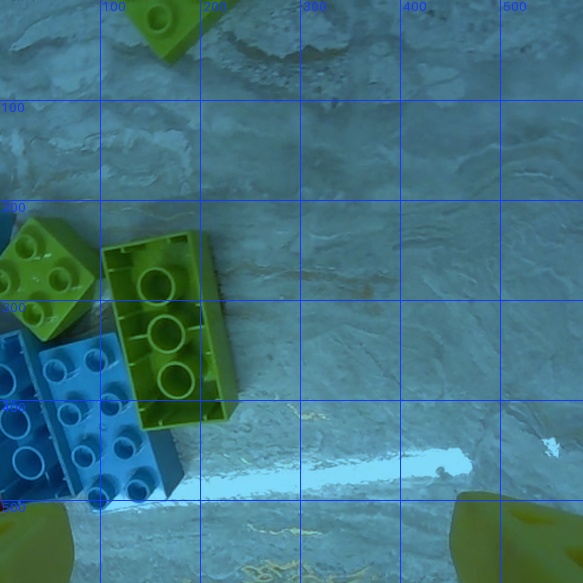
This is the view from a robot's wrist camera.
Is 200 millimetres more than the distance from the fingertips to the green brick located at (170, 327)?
yes
